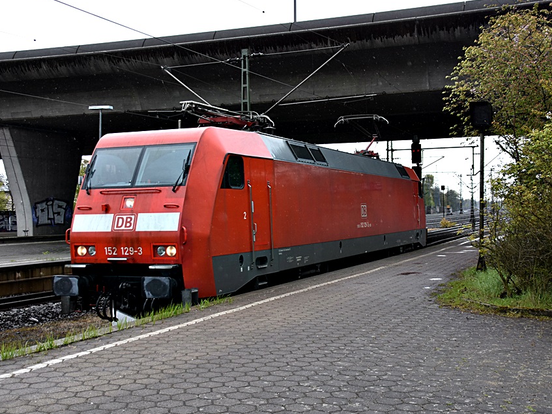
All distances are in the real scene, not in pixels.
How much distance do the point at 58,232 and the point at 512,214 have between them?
1288 inches

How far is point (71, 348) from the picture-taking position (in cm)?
732

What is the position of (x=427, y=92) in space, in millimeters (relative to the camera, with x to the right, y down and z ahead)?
(6251, -4695, 26315)

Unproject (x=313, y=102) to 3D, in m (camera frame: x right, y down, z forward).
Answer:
(1.57, -4.35, 26.57)

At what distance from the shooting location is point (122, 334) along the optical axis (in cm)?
812

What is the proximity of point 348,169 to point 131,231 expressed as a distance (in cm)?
841

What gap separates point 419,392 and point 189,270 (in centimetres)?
523

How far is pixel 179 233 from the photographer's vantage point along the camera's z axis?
9942 millimetres

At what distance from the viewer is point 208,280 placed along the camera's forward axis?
1041 cm

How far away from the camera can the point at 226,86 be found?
2888cm

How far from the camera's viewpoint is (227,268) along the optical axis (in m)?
10.9

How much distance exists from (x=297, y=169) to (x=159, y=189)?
438 centimetres

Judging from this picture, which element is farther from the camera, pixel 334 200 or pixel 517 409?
pixel 334 200

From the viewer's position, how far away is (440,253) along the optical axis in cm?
2237

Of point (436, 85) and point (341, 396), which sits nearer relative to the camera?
point (341, 396)

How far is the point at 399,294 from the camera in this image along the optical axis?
11.6 metres

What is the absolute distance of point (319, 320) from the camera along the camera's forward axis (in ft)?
29.5

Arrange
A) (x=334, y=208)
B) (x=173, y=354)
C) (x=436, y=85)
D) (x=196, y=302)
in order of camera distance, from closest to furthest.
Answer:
(x=173, y=354) < (x=196, y=302) < (x=334, y=208) < (x=436, y=85)

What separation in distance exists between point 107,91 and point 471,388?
2770 cm

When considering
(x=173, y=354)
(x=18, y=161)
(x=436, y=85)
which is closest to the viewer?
(x=173, y=354)

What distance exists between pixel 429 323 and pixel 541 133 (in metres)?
3.40

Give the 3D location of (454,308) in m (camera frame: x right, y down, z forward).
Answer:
(2.78, 1.58, 9.98)

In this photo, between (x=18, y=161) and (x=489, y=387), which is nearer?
(x=489, y=387)
